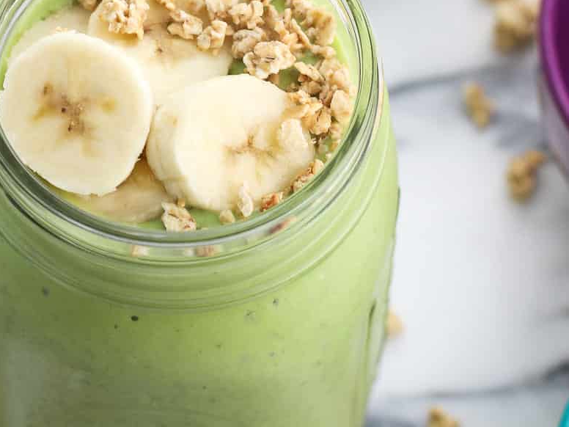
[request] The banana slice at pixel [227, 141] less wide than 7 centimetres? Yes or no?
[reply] yes
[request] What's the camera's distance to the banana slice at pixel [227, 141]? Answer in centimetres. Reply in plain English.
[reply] I'd estimate 41.8 centimetres.
